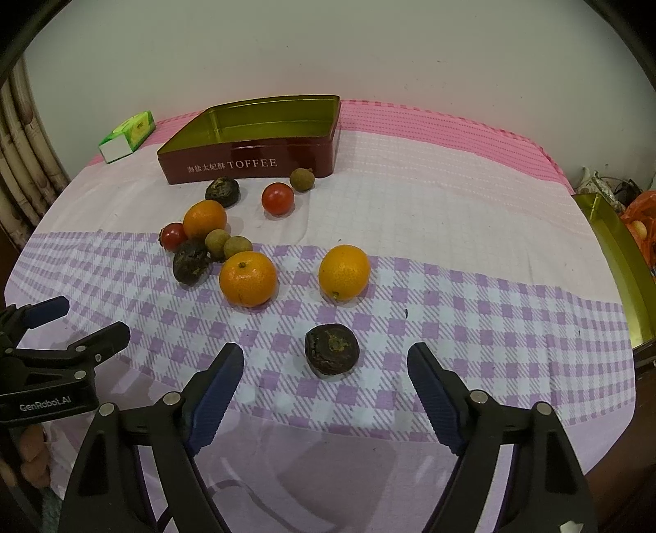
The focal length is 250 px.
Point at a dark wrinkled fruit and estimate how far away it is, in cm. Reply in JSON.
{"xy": [331, 349], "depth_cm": 14.5}
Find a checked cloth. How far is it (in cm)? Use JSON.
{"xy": [471, 336], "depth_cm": 16.7}
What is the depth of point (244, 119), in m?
0.364
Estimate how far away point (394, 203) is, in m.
0.245
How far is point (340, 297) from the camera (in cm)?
17.4
